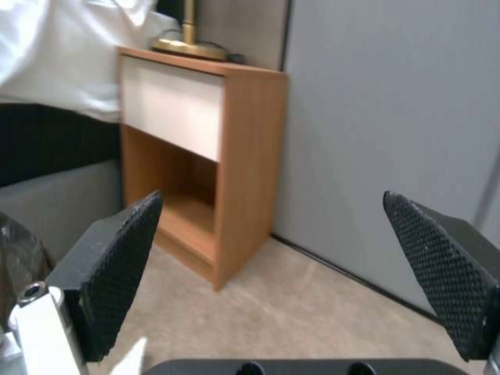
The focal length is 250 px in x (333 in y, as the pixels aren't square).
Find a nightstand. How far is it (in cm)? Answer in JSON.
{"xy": [202, 128], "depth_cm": 57.7}
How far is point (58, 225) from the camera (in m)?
0.676
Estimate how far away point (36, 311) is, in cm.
6.5
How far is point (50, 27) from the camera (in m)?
0.562
